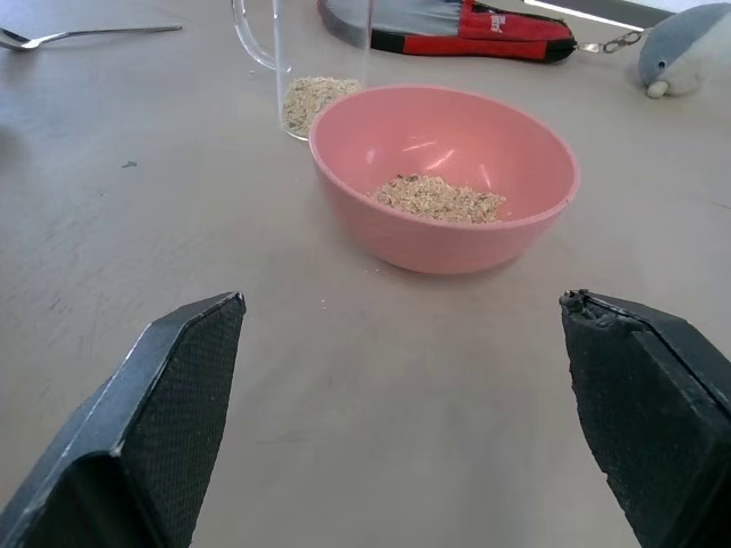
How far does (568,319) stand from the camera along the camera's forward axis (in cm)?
9.5

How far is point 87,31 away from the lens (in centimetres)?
42.0

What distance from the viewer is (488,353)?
196 mm

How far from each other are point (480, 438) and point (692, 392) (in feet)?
0.362

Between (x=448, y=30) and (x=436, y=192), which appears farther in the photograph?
(x=448, y=30)

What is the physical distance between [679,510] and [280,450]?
120mm

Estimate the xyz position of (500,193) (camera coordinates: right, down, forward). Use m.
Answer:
(0.083, -0.046, 0.266)

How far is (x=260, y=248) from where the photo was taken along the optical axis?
236 mm

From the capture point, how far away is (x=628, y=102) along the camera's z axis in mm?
432

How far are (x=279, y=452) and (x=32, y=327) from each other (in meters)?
0.124

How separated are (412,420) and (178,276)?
0.426ft

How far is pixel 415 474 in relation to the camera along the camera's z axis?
6.00 inches

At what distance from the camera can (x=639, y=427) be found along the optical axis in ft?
0.232

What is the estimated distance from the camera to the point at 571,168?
0.744 feet

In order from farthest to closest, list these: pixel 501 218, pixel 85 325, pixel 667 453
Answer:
pixel 501 218 > pixel 85 325 > pixel 667 453

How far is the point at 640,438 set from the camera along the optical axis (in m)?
0.070

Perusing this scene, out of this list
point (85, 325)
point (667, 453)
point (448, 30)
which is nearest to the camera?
point (667, 453)

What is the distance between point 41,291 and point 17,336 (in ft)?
0.084

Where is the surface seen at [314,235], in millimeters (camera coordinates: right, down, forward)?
(-25, -20, 246)

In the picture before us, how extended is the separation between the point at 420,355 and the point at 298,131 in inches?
7.96

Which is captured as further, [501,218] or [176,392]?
[501,218]

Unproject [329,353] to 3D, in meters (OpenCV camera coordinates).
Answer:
(-0.013, 0.035, 0.192)
